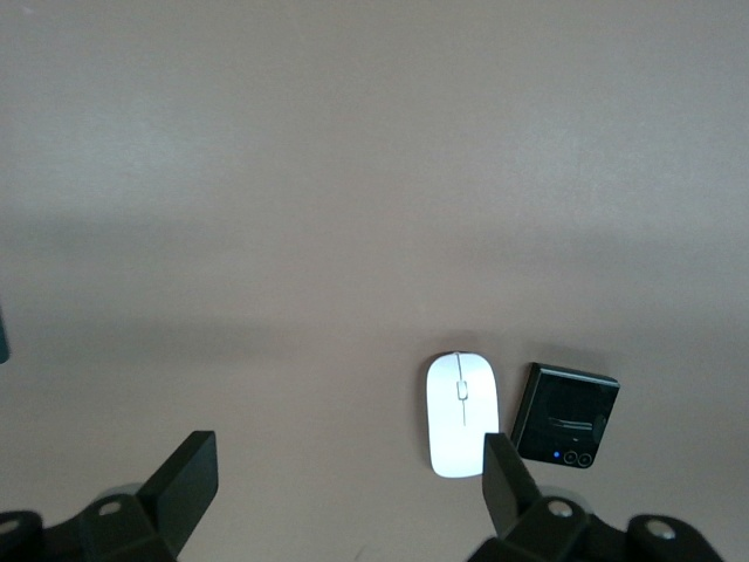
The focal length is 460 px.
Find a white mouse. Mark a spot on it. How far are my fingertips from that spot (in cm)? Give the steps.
Where the fingertips would meet: at (349, 457), depth ≈ 16.4 cm
White mouse: at (461, 389), depth ≈ 36.2 cm
Forward = object depth - fingertip depth = 36.2 - 16.4 = 19.8 cm
Right of the fingertips ≈ 7.7 cm
Down from the fingertips ≈ 2.0 cm
Distance = √(forward² + right² + down²) = √(19.8² + 7.7² + 2.0²) = 21.3 cm
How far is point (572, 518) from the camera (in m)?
0.101
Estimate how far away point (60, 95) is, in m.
0.329
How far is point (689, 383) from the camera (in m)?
0.391
